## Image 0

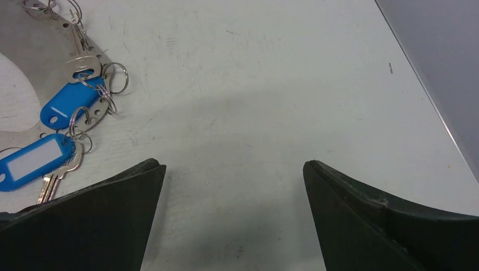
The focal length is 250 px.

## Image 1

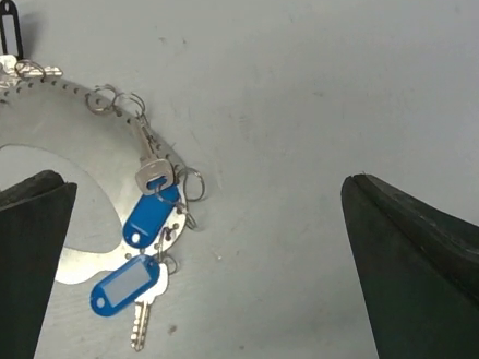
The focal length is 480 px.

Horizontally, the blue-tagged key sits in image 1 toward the left.
